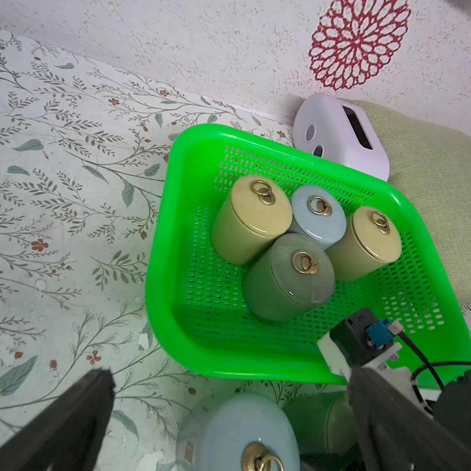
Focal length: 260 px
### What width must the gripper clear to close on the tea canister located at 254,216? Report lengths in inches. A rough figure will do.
3 inches

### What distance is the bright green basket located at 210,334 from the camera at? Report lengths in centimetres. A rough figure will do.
30 centimetres

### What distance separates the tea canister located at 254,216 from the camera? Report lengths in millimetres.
285 millimetres

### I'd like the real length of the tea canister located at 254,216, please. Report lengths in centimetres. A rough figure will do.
11 centimetres

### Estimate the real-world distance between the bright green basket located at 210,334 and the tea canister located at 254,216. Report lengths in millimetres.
133 millimetres

